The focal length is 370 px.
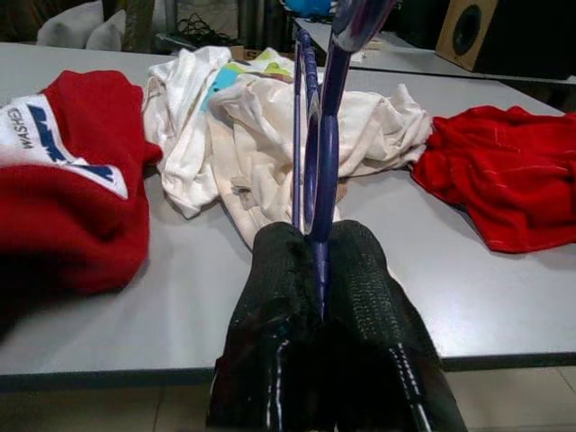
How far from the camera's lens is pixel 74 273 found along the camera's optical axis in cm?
21.5

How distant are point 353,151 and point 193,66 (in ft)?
0.773

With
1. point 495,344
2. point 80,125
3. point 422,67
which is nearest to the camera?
point 495,344

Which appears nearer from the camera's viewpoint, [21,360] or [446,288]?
[21,360]

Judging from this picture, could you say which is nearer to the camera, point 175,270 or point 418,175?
point 175,270

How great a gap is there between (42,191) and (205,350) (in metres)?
0.121

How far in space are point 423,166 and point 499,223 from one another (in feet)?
0.353

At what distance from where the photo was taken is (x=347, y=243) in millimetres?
79

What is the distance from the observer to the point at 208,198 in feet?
1.033

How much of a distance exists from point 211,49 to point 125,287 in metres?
0.403

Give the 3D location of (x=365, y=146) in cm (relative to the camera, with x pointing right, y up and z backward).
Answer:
(8.4, 7.0, -38.4)

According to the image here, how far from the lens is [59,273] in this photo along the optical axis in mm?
214

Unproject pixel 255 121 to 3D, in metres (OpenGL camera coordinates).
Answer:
(-0.028, 0.086, -0.344)

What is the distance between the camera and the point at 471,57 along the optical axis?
2.947 ft

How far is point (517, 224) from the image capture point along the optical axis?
0.320m

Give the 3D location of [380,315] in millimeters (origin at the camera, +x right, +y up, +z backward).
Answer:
(16, -17, -61)

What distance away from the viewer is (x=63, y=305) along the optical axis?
8.90 inches

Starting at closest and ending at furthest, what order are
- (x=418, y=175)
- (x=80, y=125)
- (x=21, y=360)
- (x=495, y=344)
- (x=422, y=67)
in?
1. (x=21, y=360)
2. (x=495, y=344)
3. (x=80, y=125)
4. (x=418, y=175)
5. (x=422, y=67)

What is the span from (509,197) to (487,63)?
0.723 metres

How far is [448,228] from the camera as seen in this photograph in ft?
1.120

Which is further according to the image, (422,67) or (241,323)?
(422,67)

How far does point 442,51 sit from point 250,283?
115.7cm

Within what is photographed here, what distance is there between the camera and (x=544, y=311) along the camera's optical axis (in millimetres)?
265
